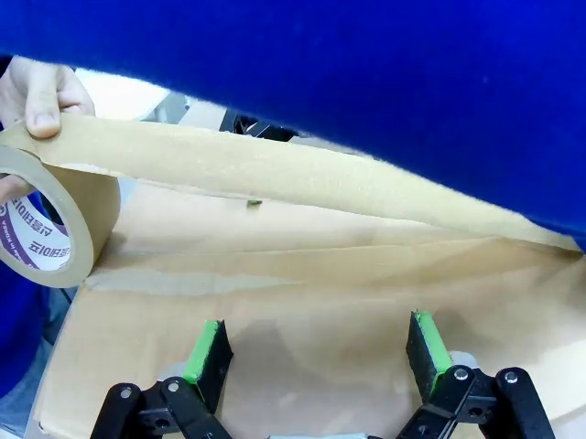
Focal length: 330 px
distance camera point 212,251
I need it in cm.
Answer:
34.5 centimeters
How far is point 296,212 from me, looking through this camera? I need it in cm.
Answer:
38.4 centimeters
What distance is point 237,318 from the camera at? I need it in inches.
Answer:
11.1 inches
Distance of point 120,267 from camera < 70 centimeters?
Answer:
Yes
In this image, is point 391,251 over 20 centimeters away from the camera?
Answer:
Yes
